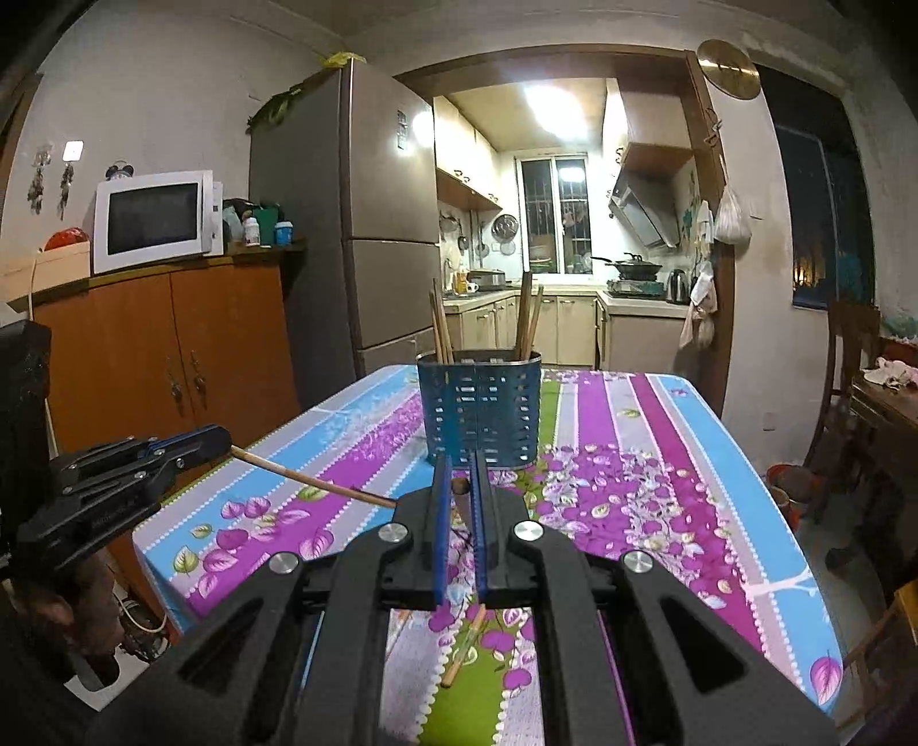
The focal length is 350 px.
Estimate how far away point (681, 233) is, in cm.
180.3
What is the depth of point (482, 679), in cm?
17.4
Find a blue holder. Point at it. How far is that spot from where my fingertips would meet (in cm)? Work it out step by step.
Where the fingertips would meet: at (464, 476), depth ≈ 12.9 cm
Blue holder: at (479, 402), depth ≈ 41.4 cm
Ahead = object depth - fingertip depth = 41.4 - 12.9 = 28.5 cm
Right of the fingertips ≈ 2.1 cm
Down from the fingertips ≈ -0.9 cm
Distance = √(ahead² + right² + down²) = √(28.5² + 2.1² + (-0.9)²) = 28.6 cm
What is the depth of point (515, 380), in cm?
39.9
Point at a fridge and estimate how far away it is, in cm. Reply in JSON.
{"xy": [349, 167], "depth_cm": 91.2}
